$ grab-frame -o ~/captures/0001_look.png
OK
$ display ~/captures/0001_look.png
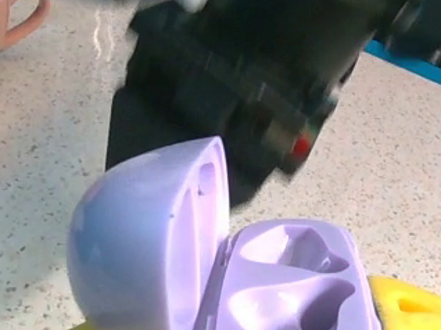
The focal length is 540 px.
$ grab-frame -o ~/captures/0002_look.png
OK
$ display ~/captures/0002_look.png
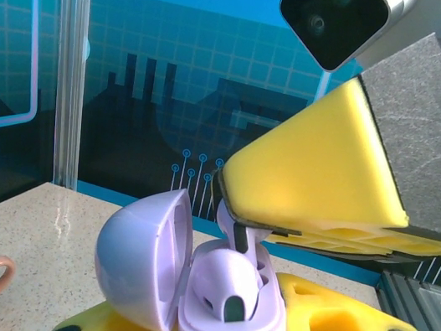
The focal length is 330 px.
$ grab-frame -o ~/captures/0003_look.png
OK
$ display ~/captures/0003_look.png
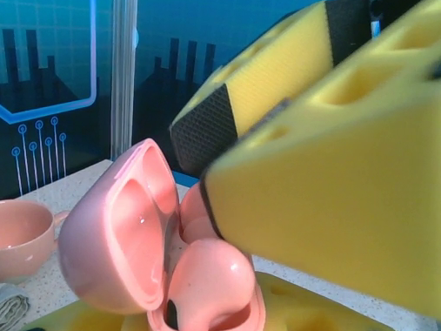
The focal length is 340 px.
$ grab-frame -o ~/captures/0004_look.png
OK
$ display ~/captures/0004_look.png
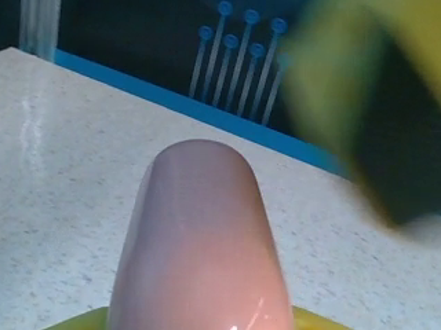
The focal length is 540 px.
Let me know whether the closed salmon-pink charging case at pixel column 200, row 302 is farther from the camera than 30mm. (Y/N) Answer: Y.
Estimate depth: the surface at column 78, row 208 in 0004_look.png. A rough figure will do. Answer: Roughly 481mm from the viewpoint.
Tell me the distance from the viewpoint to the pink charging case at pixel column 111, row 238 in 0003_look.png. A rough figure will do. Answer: Estimated at 48mm.
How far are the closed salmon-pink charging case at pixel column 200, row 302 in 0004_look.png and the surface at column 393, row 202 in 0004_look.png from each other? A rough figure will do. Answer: Around 24mm.
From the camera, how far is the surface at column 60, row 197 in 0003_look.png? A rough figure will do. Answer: 637mm.
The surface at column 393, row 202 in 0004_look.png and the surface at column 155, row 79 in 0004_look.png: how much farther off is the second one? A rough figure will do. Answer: 701mm behind.
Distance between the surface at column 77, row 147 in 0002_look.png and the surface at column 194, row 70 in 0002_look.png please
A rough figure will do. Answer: 322mm
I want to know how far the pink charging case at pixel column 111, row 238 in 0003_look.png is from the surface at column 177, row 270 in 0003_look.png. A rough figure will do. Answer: Roughly 17mm in a straight line.
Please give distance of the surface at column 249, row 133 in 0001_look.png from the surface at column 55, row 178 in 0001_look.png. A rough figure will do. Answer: Approximately 252mm.
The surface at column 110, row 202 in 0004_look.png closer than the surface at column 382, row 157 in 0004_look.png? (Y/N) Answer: N.
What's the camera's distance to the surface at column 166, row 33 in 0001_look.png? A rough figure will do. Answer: 154mm from the camera.
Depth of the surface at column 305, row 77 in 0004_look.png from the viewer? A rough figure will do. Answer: Around 82mm.
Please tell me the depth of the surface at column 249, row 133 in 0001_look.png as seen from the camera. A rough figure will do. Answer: It's about 162mm away.
